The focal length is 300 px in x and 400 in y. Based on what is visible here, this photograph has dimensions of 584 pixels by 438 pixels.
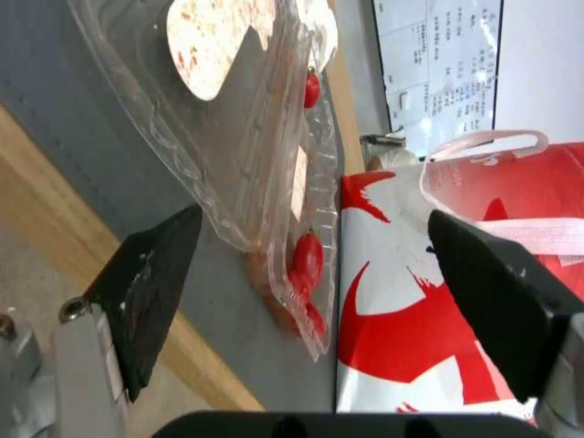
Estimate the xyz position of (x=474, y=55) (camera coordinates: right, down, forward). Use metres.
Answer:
(1.697, -1.126, 2.715)

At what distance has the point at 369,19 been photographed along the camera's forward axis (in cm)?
324.0

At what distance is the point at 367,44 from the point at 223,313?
12.150 feet

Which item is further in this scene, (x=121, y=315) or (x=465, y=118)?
(x=465, y=118)

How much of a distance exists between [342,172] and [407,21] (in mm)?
3002

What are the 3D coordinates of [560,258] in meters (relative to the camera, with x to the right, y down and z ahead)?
(0.238, 0.027, 0.258)

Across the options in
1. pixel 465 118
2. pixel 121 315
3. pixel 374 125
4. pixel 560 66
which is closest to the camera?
pixel 121 315

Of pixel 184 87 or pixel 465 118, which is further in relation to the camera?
pixel 465 118

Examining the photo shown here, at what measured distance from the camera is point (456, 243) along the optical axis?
4.10 inches

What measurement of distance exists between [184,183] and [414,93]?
3723 mm

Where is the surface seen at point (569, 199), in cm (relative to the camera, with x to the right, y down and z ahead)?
(25.2, -1.2, 26.6)

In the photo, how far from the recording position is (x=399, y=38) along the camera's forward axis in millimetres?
3067

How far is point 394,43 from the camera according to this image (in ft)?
10.223

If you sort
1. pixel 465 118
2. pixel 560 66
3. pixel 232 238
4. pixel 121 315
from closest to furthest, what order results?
pixel 121 315
pixel 232 238
pixel 560 66
pixel 465 118

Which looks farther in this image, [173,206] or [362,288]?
[362,288]

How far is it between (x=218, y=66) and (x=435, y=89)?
11.532ft

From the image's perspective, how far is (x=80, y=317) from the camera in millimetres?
68

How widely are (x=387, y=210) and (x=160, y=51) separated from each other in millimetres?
318

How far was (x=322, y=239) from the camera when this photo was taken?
253 mm

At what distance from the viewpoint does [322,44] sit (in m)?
0.355

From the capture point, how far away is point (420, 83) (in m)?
3.276

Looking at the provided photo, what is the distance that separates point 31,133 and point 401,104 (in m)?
3.859

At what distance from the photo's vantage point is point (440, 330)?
286mm
